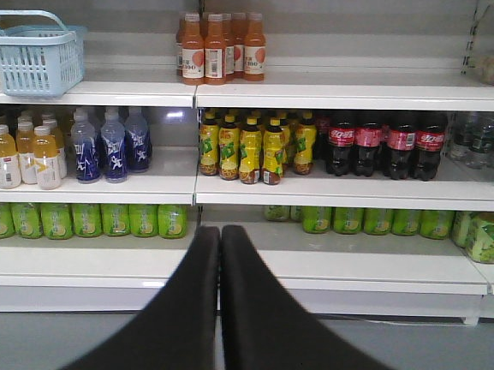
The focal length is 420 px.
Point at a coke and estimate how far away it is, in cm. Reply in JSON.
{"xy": [342, 122], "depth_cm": 131.4}
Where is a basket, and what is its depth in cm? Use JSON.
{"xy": [38, 57], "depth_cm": 104.4}
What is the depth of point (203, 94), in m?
1.146
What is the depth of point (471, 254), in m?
1.377
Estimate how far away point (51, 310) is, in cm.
134.8
